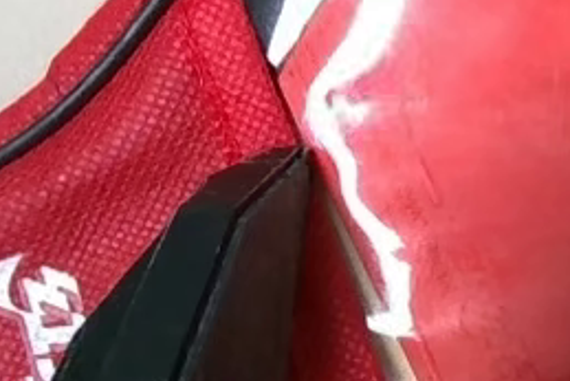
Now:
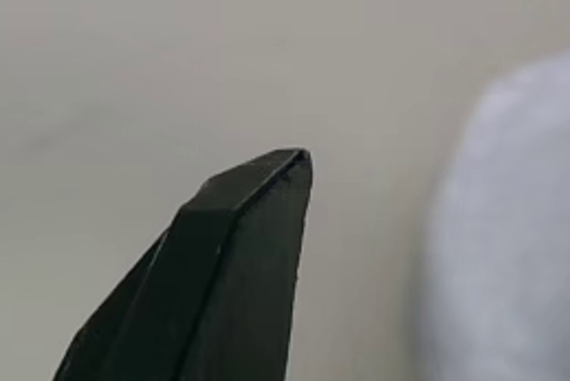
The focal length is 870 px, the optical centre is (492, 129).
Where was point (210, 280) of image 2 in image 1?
on the gripper
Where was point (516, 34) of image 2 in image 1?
out of view
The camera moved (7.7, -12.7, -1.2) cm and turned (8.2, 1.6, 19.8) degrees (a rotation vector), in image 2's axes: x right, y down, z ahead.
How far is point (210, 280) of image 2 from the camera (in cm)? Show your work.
Same point in image 1: it moves with the camera, so can't triangulate
Depth: about 8.7 cm
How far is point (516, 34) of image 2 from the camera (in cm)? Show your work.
Same point in image 1: out of view, so can't triangulate
Depth: about 18.8 cm
